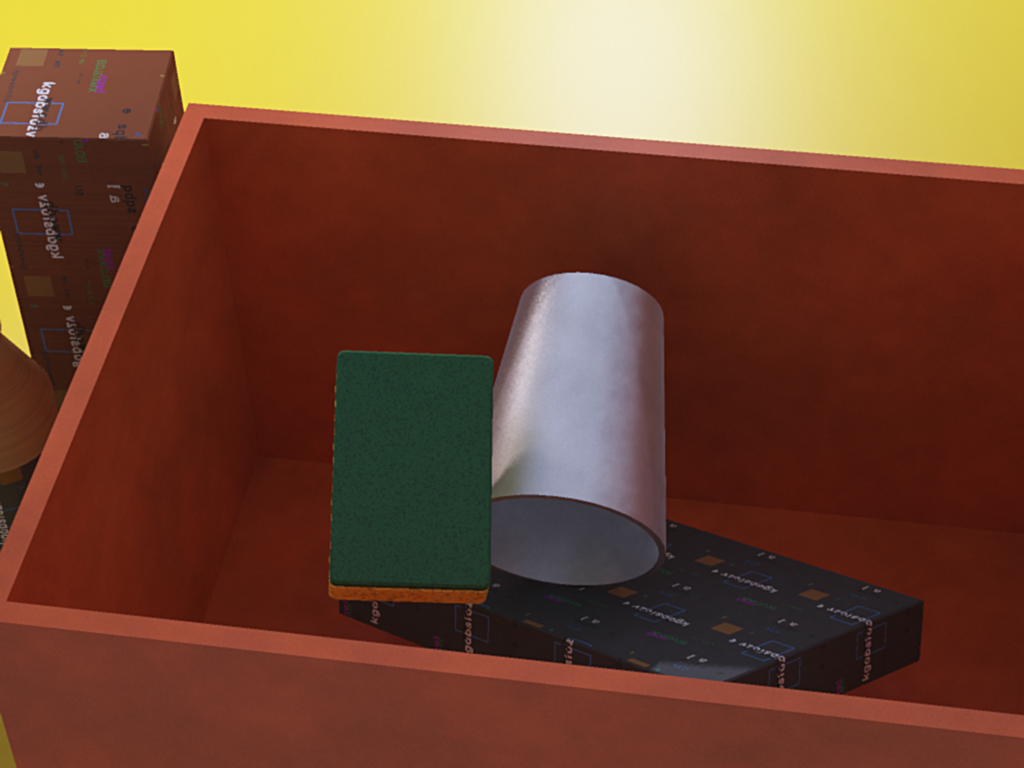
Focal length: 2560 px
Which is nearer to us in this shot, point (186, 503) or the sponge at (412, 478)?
the sponge at (412, 478)

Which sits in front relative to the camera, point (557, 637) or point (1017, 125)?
point (557, 637)

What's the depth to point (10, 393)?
1122 mm

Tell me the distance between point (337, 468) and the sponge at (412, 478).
30 mm

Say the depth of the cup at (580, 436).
1032 mm

